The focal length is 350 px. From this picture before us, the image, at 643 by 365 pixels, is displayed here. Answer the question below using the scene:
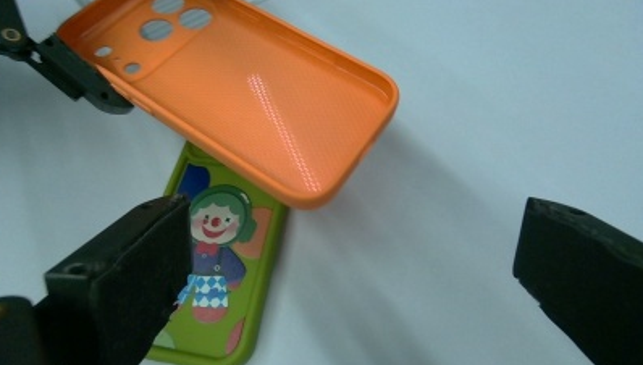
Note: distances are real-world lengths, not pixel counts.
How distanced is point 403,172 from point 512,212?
6.5 centimetres

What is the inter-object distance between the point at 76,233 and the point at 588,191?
0.310m

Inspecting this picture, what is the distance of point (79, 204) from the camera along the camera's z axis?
0.764 feet

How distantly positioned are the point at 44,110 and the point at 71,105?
0.078ft

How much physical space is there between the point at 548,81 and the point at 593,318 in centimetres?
22.6

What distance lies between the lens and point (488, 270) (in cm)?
18.3

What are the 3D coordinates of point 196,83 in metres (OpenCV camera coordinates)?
(-0.060, -0.048, 0.168)

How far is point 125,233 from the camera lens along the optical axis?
0.212 feet

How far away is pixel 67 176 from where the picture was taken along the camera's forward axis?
24.6cm

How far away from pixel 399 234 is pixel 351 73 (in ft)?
0.302

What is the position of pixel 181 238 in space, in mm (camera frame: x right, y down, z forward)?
(-31, 12, 77)

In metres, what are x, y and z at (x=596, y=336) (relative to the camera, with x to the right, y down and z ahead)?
(0.048, 0.027, 0.062)

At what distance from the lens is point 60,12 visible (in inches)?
13.62

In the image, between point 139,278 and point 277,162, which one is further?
point 277,162

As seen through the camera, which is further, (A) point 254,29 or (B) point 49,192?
(B) point 49,192

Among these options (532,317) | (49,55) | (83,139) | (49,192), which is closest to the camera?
(49,55)

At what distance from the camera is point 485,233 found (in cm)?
19.3

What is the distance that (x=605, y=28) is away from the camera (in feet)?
0.843

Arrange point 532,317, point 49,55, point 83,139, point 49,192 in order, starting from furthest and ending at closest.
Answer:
point 83,139, point 49,192, point 532,317, point 49,55

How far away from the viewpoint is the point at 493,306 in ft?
0.573

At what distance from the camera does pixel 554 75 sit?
241mm

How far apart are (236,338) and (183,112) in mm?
111

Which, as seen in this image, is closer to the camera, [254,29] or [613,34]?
[254,29]
